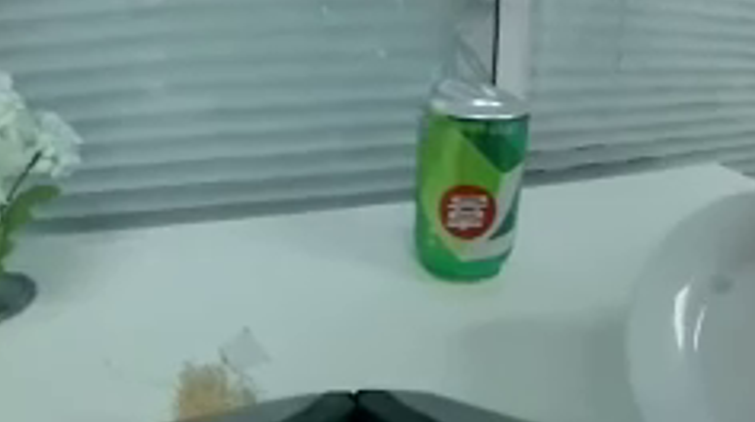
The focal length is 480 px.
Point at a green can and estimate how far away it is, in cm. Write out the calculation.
Position in the image: (475, 129)
Edges: (416, 176), (518, 186)
Size in pixels = sqrt((518 - 416)**2 + (186 - 176)**2) = 102 px
True size ~ 6.0 cm
Distance = focal length * true size / size in pixels = 480 * 6.0 / 102 = 28.2 cm
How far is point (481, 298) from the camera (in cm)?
28.2
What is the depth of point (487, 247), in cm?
28.2
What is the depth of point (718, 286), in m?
0.17
